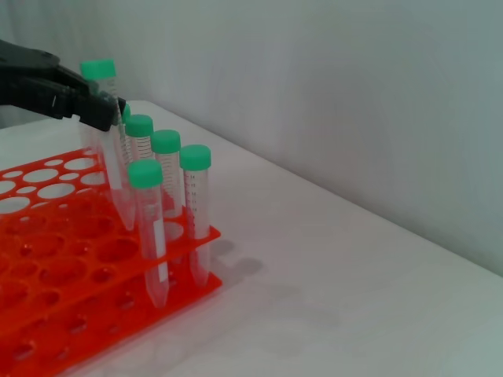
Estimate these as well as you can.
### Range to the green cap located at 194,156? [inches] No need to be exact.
The green cap located at 194,156 sits about 12 in away.

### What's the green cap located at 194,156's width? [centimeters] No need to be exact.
Roughly 2 cm.

